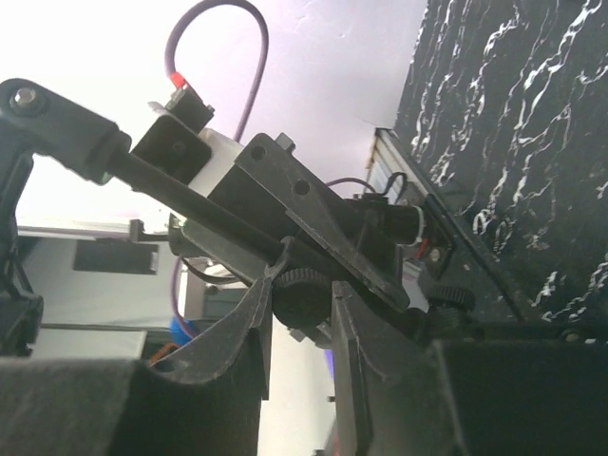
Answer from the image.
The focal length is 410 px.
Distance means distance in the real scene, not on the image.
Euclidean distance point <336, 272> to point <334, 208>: 5.5 centimeters.
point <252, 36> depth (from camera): 77.5 centimeters.
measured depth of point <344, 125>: 89.3 centimeters.
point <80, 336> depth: 306.4 centimeters.
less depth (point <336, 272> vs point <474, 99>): Point <336, 272>.
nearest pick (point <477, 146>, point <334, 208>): Point <334, 208>.
